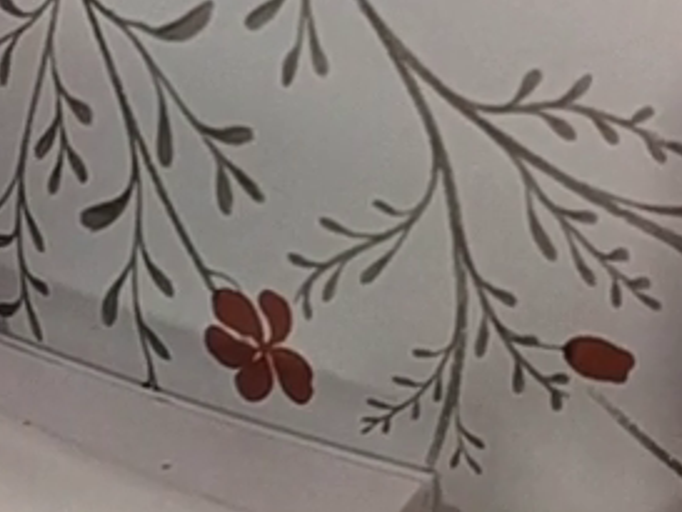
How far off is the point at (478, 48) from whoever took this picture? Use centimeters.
9.4 centimeters.
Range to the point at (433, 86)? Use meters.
0.098 meters.
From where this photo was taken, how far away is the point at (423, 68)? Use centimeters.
9.8 centimeters.
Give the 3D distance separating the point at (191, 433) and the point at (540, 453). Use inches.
1.9 inches.
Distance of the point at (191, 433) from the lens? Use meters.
0.120 meters.
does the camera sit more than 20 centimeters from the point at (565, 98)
No.
